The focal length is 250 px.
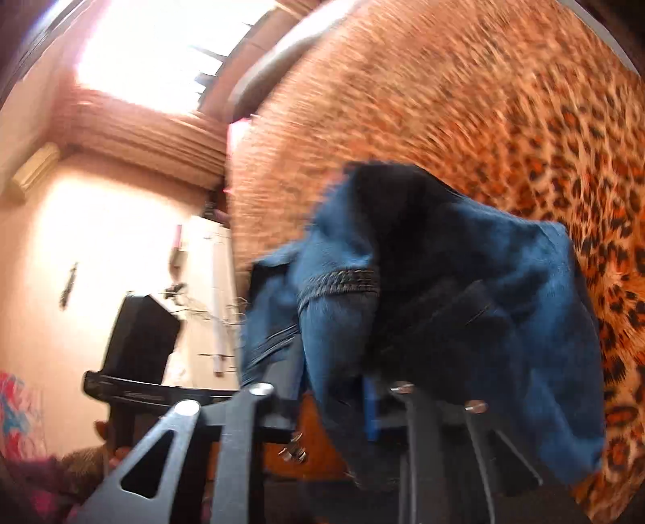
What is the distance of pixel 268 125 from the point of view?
48.7cm

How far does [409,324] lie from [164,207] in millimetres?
2903

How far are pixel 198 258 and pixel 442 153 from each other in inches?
78.62

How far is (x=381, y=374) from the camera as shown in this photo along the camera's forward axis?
8.3 cm

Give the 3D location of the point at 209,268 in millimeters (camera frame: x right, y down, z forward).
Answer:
(-895, 44, 1824)

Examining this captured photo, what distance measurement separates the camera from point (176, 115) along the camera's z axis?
216.4 cm

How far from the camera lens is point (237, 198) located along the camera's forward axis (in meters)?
0.482

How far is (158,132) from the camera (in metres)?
2.193

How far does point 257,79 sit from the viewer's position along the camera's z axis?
64.7 centimetres

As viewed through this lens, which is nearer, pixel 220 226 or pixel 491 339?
pixel 491 339

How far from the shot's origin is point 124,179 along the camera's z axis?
2132 mm

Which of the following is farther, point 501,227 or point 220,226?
point 220,226

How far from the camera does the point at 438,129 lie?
0.590 feet

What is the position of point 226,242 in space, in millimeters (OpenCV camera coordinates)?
(-860, -182, 2118)

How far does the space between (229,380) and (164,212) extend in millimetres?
1931

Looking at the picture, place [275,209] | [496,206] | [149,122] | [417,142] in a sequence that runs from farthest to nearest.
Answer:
1. [149,122]
2. [275,209]
3. [417,142]
4. [496,206]

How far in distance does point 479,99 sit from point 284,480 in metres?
0.311

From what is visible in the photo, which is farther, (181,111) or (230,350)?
(181,111)

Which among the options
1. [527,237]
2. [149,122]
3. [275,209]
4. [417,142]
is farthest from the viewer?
[149,122]

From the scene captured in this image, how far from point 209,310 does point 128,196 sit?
1.783 metres

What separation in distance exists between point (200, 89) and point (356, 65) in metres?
3.218

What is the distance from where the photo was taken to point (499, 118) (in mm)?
136

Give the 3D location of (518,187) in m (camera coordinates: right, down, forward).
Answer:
(0.130, -0.052, 0.122)
